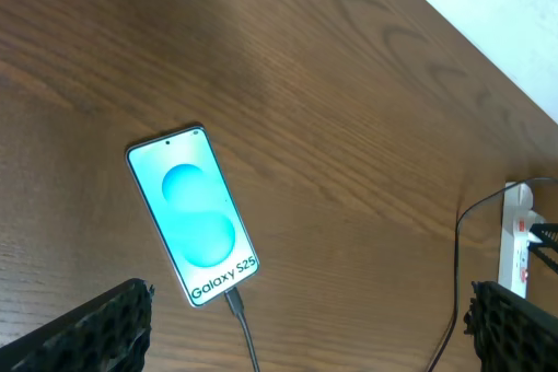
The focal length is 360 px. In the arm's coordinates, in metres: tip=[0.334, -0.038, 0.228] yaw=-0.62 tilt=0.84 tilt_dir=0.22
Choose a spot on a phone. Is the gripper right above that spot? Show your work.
Phone: pixel (172, 162)
Where the gripper would land: (131, 247)
Error right in the picture: about 0.025 m
Error up in the picture: about 0.070 m
Picture right, in the arm's axes = (cos(yaw), sin(yaw)) = (cos(-0.62), sin(-0.62)) = (0.814, -0.581)
Picture up, in the arm's axes = (-sin(yaw), cos(yaw)) = (0.581, 0.814)
Move = error right * picture right + error up * picture up = 0.025 * (0.814, -0.581) + 0.070 * (0.581, 0.814) = (0.061, 0.042) m
Goal = tip + move = (0.334, -0.038) + (0.061, 0.042) = (0.395, 0.004) m
Length of the move = sqrt(0.061^2 + 0.042^2) = 0.074 m
Lined up (within 0.02 m)? 0.074 >= 0.02, so no
